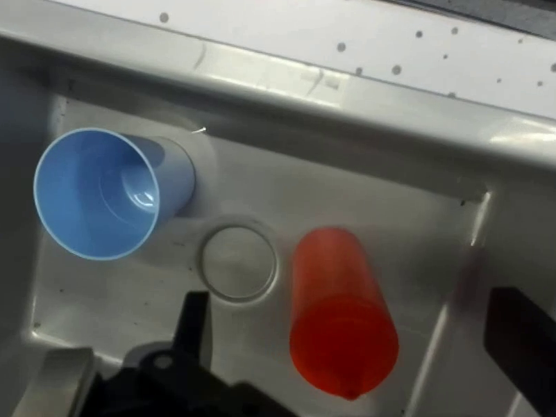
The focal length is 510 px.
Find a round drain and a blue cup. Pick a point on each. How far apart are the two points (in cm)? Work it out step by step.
Round drain: pixel (239, 263), depth ≈ 24.6 cm
Blue cup: pixel (112, 194), depth ≈ 22.3 cm
Difference in the image plane ≈ 6.3 cm
Depth difference = 24.6 − 22.3 = 2.3 cm
Distance = √(difference in the image plane² + depth difference²) = √(6.3² + 2.3²) = 6.7 cm
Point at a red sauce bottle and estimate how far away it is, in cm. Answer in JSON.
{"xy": [341, 313], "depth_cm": 14.7}
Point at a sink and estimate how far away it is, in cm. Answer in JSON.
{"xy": [271, 73], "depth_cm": 16.5}
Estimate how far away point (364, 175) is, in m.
0.23
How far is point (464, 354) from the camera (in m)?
0.20
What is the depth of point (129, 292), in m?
0.26
